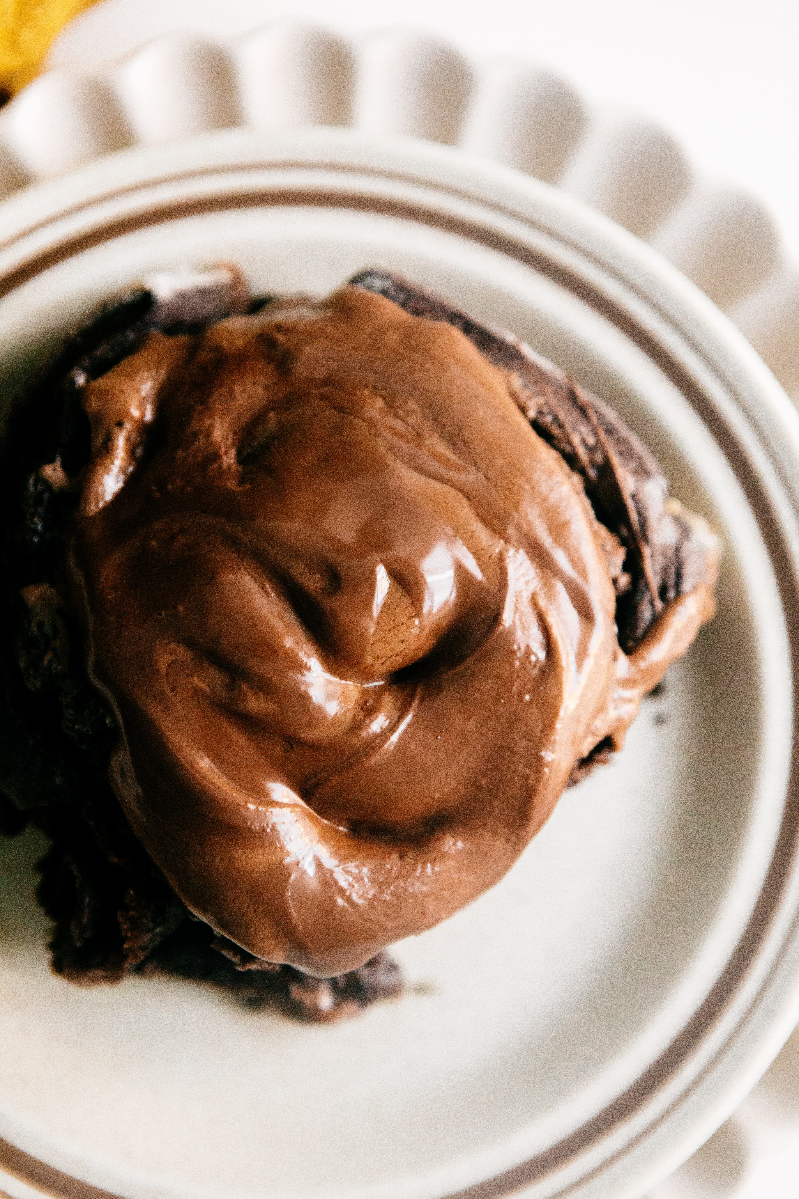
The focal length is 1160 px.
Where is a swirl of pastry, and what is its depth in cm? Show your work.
Position in the image: (339, 622)
Edge pixels: (286, 306), (397, 939)
Span in pixels = √((397 − 286)² + (939 − 306)²) = 643 px
True span ≈ 9.0 cm
Distance from the camera = focal length × true span ÷ span in pixels = 1160 × 9.0 ÷ 643 = 16.2 cm
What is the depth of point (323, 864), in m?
0.162
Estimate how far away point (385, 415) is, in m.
0.166
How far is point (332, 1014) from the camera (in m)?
0.216
